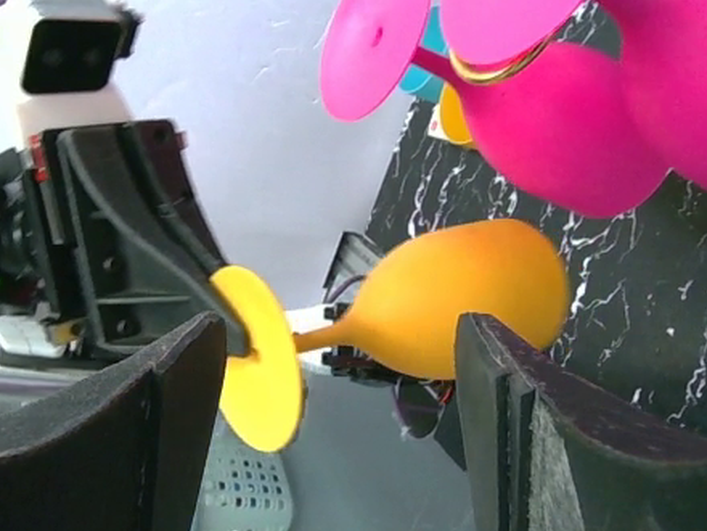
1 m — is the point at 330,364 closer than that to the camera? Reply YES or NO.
YES
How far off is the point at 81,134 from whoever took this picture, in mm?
269
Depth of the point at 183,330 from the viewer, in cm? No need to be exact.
12
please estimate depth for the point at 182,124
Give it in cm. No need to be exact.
81
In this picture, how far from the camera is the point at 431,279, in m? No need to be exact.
0.28
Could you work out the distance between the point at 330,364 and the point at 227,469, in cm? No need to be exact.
40
